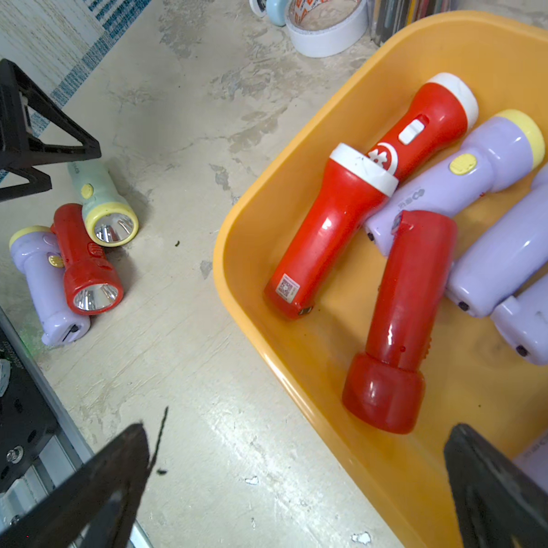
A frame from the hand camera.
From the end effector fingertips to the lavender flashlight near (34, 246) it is 357 mm.
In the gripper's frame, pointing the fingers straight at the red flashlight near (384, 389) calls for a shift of 48 mm to the right and 48 mm down.
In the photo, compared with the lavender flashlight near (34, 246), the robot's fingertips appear lower.
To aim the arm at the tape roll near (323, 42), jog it 23 mm to the right and 144 mm up.
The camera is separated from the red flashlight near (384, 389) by 177 mm.
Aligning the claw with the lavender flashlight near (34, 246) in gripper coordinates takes 273 mm to the left and 31 mm down.
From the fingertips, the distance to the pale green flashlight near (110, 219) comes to 301 mm.
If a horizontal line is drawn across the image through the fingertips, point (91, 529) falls below it.
